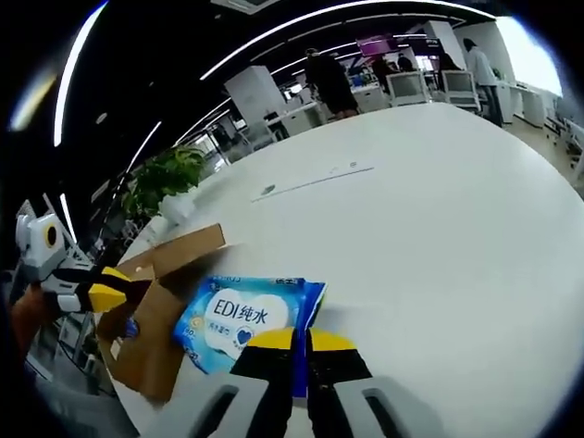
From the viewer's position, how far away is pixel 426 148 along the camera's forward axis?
0.32m

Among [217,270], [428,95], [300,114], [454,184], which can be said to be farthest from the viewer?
[300,114]

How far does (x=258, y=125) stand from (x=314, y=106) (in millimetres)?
973

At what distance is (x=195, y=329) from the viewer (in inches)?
7.16

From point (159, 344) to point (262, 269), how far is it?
0.607ft

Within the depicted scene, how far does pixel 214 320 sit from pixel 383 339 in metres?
0.17

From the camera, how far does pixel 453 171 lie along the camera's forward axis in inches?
9.04

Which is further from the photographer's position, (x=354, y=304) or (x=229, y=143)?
(x=229, y=143)

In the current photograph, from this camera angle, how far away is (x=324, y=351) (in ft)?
0.24

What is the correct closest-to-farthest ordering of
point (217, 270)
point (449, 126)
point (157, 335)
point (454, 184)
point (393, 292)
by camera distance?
point (393, 292)
point (157, 335)
point (454, 184)
point (217, 270)
point (449, 126)

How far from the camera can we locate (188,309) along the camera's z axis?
199 millimetres

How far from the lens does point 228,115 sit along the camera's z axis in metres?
5.10

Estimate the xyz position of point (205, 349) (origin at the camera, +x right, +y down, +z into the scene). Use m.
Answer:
(-0.094, 0.135, 0.158)

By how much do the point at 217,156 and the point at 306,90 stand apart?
3.15 metres

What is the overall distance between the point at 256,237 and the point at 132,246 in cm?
140.9

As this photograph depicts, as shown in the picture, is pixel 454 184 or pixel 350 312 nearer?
pixel 350 312

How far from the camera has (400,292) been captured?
149 mm

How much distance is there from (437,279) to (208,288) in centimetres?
26.1

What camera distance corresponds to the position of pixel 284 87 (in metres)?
5.21

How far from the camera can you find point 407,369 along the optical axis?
0.09 metres

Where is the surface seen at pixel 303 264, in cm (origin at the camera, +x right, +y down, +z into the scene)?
(1.4, 5.6, 23.6)

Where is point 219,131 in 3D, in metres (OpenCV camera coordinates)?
(-2.231, -2.752, 5.340)

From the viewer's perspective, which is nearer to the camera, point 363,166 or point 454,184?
point 454,184
